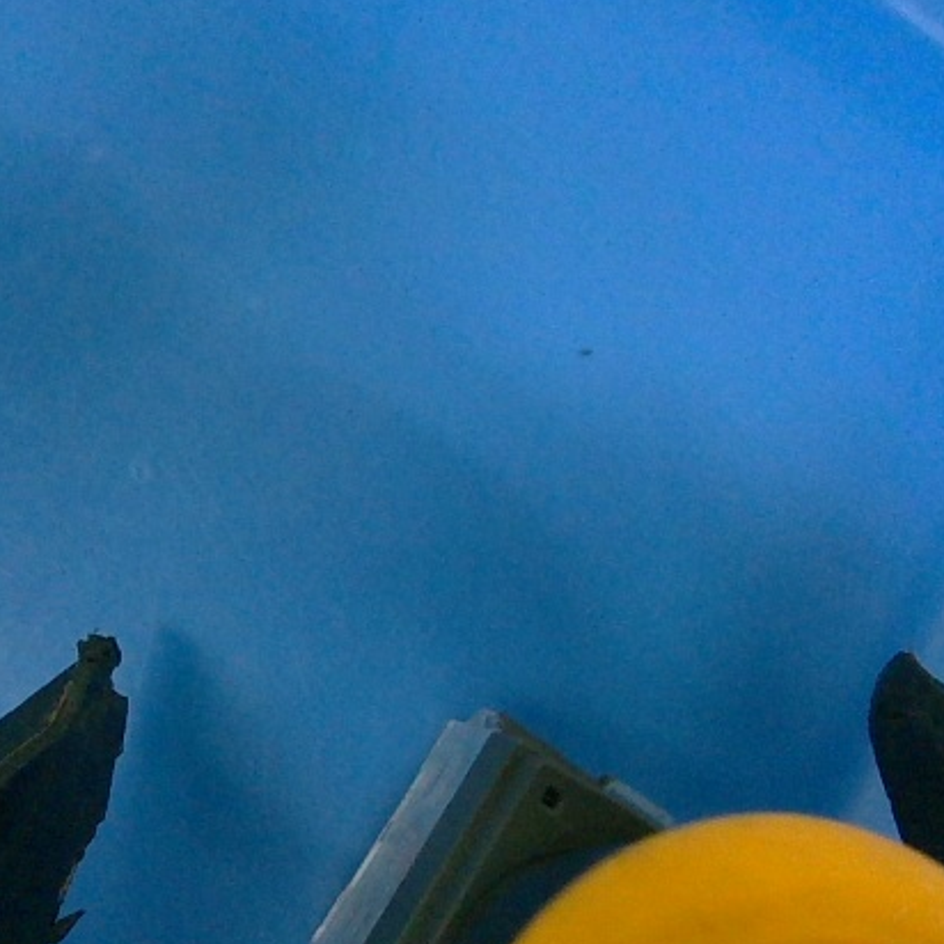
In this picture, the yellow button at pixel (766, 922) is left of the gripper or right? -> right
